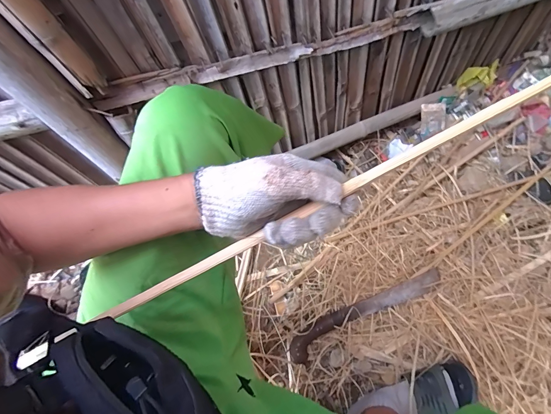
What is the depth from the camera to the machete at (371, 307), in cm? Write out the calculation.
Opposite edges: (289, 353), (436, 268)
True span across the view ≈ 40.3 cm
Apparent span = √((436 − 289)² + (353 − 268)²) = 170 px
Focal length ≈ 310 px
Distance from the camera = focal length × true span / apparent span = 310 × 40.3 / 170 = 73.5 cm
